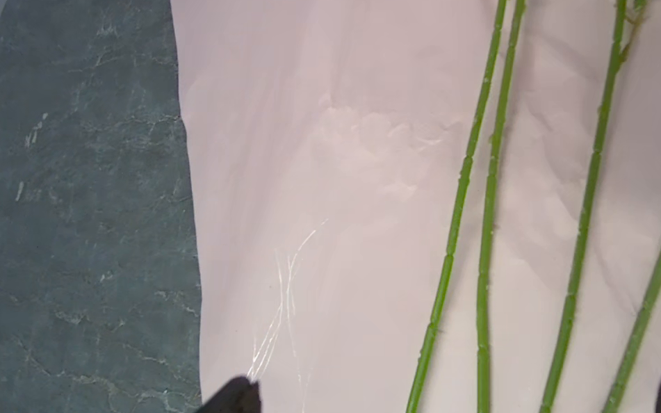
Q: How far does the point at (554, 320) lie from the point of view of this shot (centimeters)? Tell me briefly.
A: 22.3 cm from the camera.
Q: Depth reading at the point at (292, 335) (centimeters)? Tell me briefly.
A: Estimated at 31.8 cm.
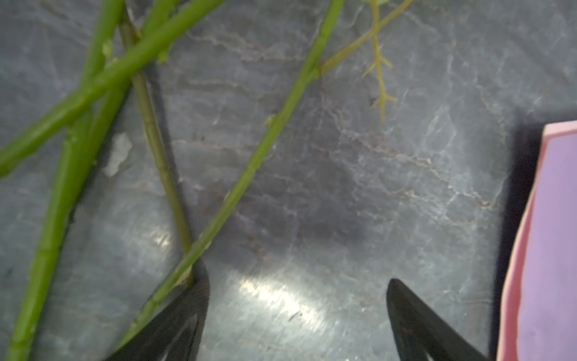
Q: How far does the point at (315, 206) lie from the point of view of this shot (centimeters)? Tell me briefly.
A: 10.5 cm from the camera.
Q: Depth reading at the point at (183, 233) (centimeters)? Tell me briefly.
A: Estimated at 9.1 cm.
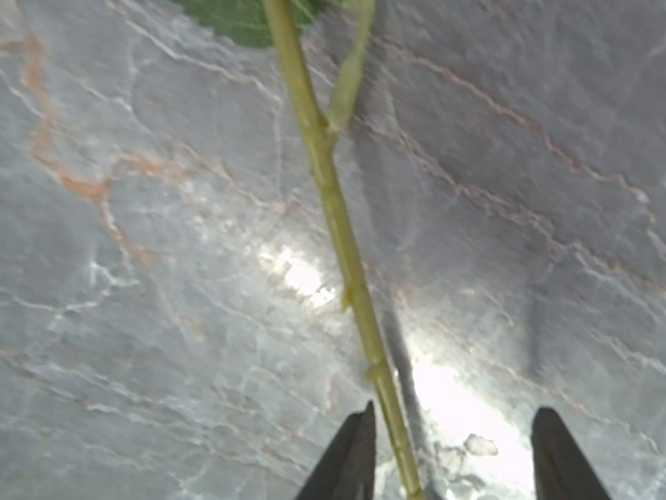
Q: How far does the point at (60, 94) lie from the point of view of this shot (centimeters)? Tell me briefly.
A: 9.6 cm from the camera.
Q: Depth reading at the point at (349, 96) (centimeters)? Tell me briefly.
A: Estimated at 8.3 cm.
